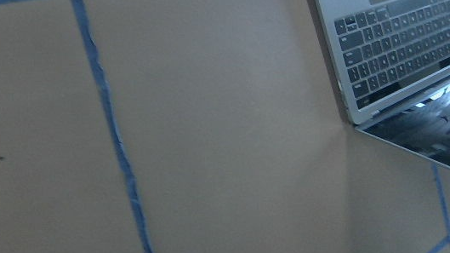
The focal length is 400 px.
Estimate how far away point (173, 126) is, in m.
0.344
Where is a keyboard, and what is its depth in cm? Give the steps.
Location: (395, 43)
Edge pixels: (390, 3), (414, 81)
Size in pixels = sqrt((414 - 390)^2 + (81 - 3)^2) = 82 px
Physical size: about 10.2 cm
Distance from the camera = focal length * physical size / size in pixels = 400 * 10.2 / 82 = 49.8 cm
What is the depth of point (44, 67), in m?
0.298
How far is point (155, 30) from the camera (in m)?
0.344
